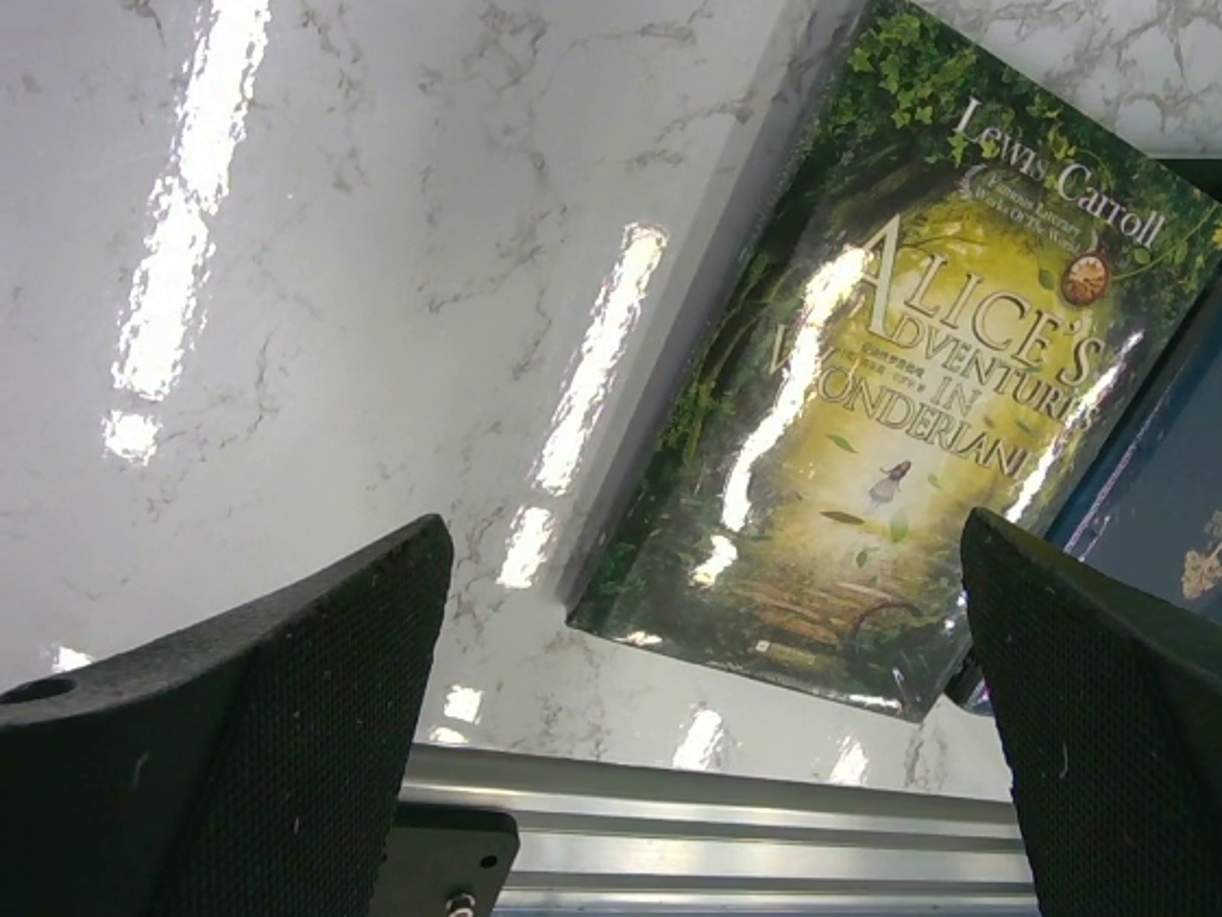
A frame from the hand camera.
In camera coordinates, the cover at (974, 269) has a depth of 263 millimeters.
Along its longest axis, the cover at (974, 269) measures 212 millimeters.
